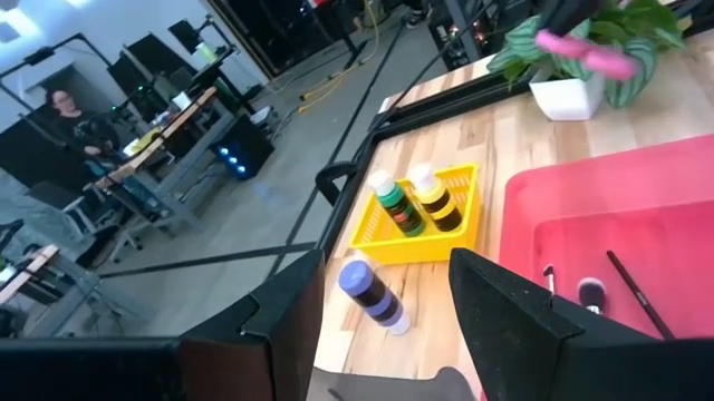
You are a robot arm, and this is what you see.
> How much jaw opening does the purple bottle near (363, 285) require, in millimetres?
31 mm
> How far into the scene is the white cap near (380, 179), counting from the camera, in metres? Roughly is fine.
0.44 m
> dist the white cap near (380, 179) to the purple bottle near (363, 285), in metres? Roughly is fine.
0.15 m
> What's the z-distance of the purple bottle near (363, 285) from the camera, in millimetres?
340 mm
